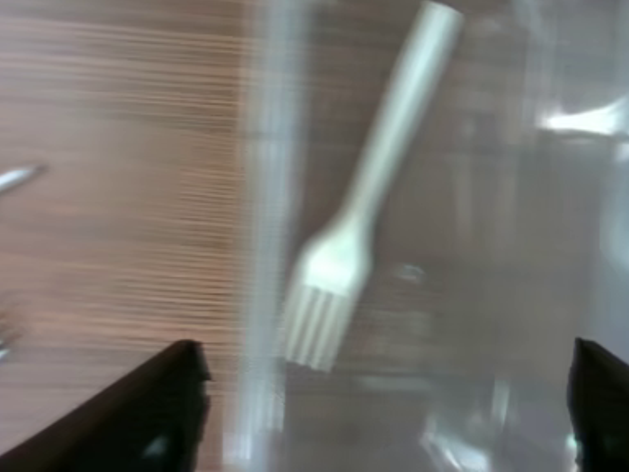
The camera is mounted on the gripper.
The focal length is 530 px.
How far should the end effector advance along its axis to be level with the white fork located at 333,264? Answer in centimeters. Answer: About 13.5 centimeters, forward only.
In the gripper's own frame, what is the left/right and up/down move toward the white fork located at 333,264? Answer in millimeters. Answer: It's 27 millimeters left and 73 millimeters down.
